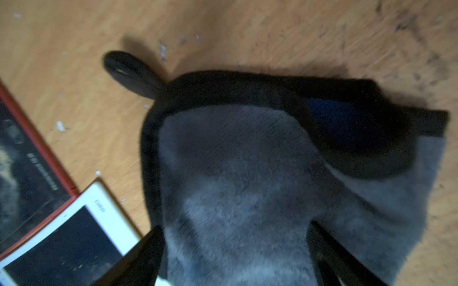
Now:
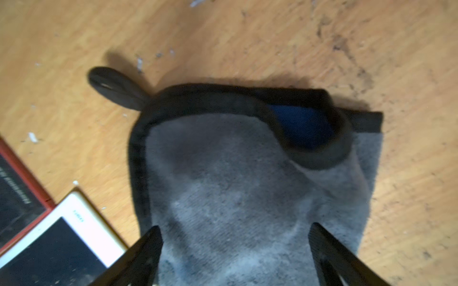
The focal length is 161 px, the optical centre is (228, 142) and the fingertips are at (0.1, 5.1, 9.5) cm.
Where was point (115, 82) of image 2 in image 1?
[131, 68]
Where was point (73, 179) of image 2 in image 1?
[96, 169]
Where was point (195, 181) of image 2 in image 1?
[209, 178]
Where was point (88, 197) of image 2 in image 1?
[110, 188]
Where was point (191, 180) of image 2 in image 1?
[204, 177]
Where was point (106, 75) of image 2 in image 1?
[123, 61]
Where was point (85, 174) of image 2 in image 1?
[107, 165]
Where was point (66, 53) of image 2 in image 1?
[91, 40]
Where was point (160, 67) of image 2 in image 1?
[184, 54]
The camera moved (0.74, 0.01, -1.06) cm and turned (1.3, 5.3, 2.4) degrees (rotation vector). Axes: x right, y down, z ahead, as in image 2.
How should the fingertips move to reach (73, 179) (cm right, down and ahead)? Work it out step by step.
Match in image 1: (96, 169)
Lens distortion: small
With the camera's turn undone = (96, 169) rotated by (-1.3, -5.3, -2.4) degrees = (70, 182)
Parallax in x = 70 − 73 = -3 px, too small to triangulate
Estimated depth ≈ 13.1 cm
Right of the camera ≈ -12.7 cm
Down from the camera ≈ 2.8 cm
Offset = (right, down, depth) − fingertips = (-12.7, 2.8, 13.1) − (0.1, 5.1, 9.5) = (-12.8, -2.3, 3.6) cm
Is that point where the fingertips would close? no
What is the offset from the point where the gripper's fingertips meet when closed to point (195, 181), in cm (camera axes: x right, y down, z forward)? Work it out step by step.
Match in image 1: (209, 178)
Lens distortion: small
With the camera's turn undone = (209, 178) rotated by (-1.3, -5.3, -2.4) degrees = (195, 184)
Parallax in y = 184 − 181 = 3 px, too small to triangulate
Estimated depth ≈ 10.7 cm
Right of the camera ≈ -2.2 cm
Down from the camera ≈ 2.4 cm
Offset = (right, down, depth) − fingertips = (-2.2, 2.4, 10.7) − (0.1, 5.1, 9.5) = (-2.3, -2.7, 1.2) cm
Is that point where the fingertips would close? no
